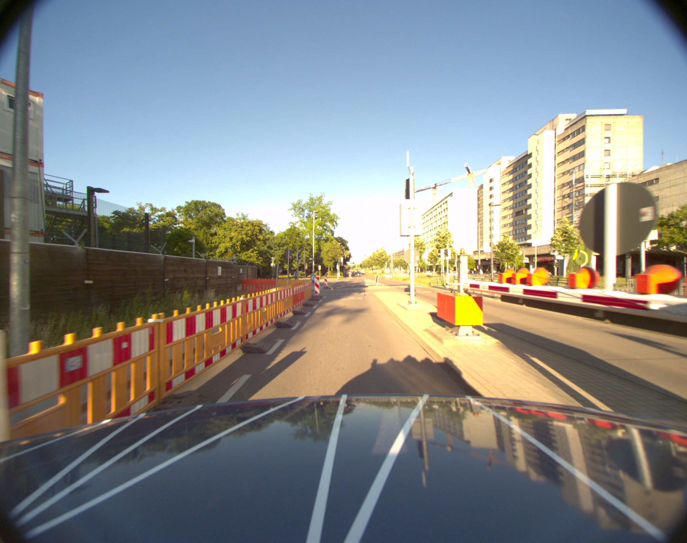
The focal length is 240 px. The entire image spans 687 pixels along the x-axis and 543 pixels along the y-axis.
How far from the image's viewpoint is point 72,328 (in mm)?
5416

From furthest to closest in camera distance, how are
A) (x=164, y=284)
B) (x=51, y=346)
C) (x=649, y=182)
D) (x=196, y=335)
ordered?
(x=649, y=182)
(x=164, y=284)
(x=51, y=346)
(x=196, y=335)

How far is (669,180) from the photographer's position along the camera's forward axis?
44.9 m

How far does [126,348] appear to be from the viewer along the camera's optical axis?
234 centimetres

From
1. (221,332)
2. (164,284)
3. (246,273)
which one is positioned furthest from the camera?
(246,273)

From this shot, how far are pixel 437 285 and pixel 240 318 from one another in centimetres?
1960

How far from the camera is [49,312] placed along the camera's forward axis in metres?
5.09

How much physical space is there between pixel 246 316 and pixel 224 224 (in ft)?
258

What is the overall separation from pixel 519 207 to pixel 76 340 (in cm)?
9260

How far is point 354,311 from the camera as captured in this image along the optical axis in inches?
399

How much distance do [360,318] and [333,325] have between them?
4.36ft

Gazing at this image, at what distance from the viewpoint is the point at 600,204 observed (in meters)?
52.7

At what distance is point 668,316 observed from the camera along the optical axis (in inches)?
65.6

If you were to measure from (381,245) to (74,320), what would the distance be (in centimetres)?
5738

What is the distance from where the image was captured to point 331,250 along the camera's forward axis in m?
61.0

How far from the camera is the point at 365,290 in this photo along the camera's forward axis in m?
20.3

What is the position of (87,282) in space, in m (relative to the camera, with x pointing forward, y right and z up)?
(5.93, -6.32, -0.20)

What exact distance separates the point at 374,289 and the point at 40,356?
18485 millimetres

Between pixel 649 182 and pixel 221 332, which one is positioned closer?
pixel 221 332

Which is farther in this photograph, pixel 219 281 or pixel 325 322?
pixel 219 281

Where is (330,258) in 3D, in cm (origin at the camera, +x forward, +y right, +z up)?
(5605, -325, 373)

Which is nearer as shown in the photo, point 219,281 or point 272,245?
point 219,281

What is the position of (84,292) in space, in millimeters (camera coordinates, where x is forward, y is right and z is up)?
(5854, -6317, -443)
